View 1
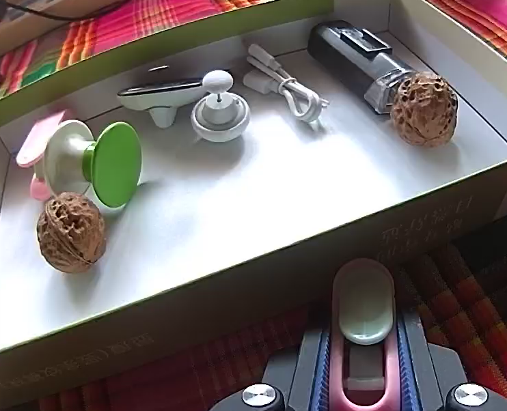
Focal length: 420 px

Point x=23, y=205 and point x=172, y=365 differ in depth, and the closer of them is point x=172, y=365.
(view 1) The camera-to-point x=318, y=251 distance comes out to 0.110 m.
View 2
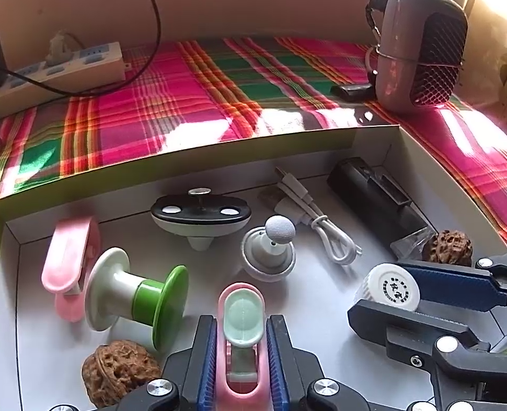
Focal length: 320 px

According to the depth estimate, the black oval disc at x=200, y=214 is 0.140 m from the camera.
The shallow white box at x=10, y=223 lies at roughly 0.129 m from the camera.
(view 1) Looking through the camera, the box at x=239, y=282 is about 0.109 m away.
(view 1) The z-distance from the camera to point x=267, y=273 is 0.109 m.
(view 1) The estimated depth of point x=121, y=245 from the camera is 0.161 m.
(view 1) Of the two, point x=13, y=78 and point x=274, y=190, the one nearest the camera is point x=274, y=190.
